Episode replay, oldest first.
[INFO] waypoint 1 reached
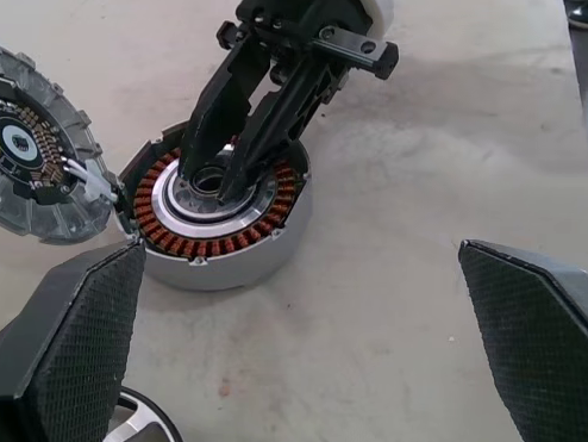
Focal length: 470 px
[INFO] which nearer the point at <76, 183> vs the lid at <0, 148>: lid at <0, 148>
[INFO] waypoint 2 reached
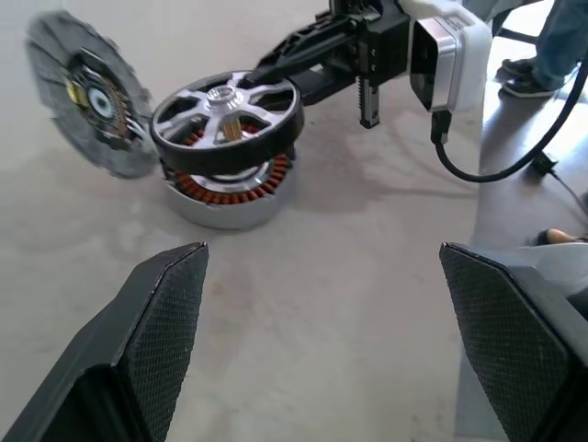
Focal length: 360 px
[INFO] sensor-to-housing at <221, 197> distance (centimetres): 22.9
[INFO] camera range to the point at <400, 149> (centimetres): 30.5
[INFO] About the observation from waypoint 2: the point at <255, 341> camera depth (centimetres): 20.4
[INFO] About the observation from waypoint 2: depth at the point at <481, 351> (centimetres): 8.3
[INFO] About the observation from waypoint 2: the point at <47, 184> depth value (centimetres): 25.2
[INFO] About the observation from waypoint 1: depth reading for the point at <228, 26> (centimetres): 23.4
